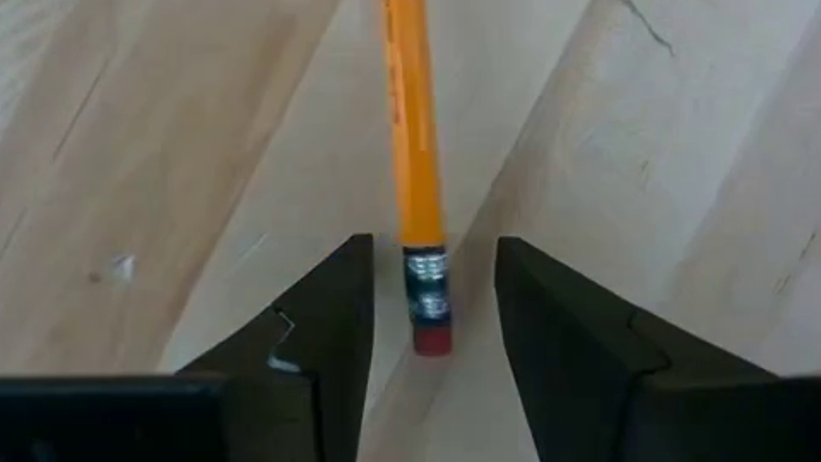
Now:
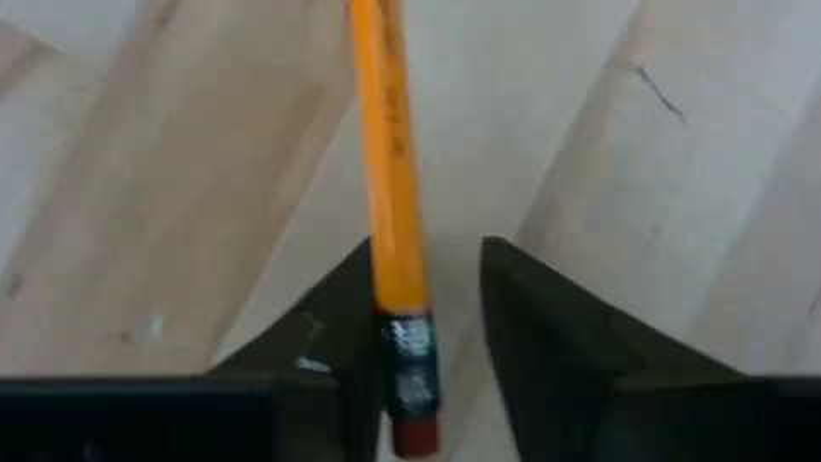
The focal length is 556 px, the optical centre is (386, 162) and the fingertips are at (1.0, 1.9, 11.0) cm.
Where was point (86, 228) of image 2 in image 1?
[52, 162]
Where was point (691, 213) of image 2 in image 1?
[682, 149]
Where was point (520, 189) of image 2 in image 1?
[504, 125]
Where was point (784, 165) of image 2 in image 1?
[776, 103]
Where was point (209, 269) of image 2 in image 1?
[180, 208]
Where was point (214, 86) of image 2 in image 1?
[183, 15]
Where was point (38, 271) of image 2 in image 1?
[4, 206]
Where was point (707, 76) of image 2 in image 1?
[696, 5]
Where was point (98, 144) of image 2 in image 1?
[62, 74]
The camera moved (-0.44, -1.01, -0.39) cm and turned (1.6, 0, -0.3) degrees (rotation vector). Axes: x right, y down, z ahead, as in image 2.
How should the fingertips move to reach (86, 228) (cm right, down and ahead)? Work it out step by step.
Match in image 1: (52, 162)
Lens distortion: small
Corrected for the turn = (52, 162) rotated by (-1.6, 0, 0.3) degrees = (52, 176)
Parallax in y = 176 - 228 = -52 px
Pixels from centre = 176 - 162 = 14 px
Depth = (focal length × move down - pixels from centre × move ahead) / parallax = (556 × (-1.01) - 14 × (-0.39)) / (-52) = (-561.56 - (-5.46)) / (-52) = -556.1 / (-52) = 10.7 cm
Right of the camera = (x - centre x) × depth / focal length = (86 - 386) × 10.7 / 556 = -5.8 cm
Down from the camera = (y - centre y) × depth / focal length = (228 - 162) × 10.7 / 556 = 1.3 cm
From the fingertips = (right, down, depth) - fingertips = (-5.8, 1.3, 10.7) - (1.0, 1.9, 11.0) = (-6.8, -0.6, -0.3) cm
Would closing now pinch that exact spot? no
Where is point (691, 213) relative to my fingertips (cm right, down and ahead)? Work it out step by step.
Match in image 1: (682, 149)
Lens distortion: small
Corrected for the turn = (682, 149) rotated by (-1.6, 0, 0.3) degrees = (682, 166)
Parallax in y = 166 - 213 = -47 px
Pixels from centre = 166 - 162 = 4 px
Depth = (focal length × move down - pixels from centre × move ahead) / parallax = (556 × (-1.01) - 4 × (-0.39)) / (-47) = (-561.56 - (-1.56)) / (-47) = -560 / (-47) = 11.9 cm
Right of the camera = (x - centre x) × depth / focal length = (691 - 386) × 11.9 / 556 = 6.5 cm
Down from the camera = (y - centre y) × depth / focal length = (213 - 162) × 11.9 / 556 = 1.1 cm
From the fingertips = (right, down, depth) - fingertips = (6.5, 1.1, 11.9) - (1.0, 1.9, 11.0) = (5.5, -0.8, 0.9) cm
Would closing now pinch that exact spot? no
